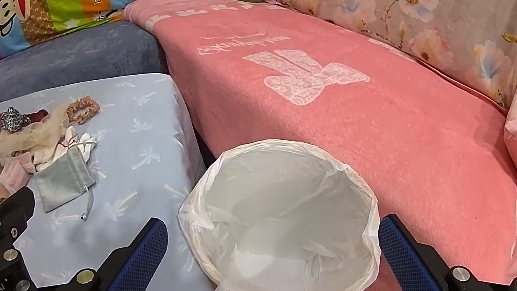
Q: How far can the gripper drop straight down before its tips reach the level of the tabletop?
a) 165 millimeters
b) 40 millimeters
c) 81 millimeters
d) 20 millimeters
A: a
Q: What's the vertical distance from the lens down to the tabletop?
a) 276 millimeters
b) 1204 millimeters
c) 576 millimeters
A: a
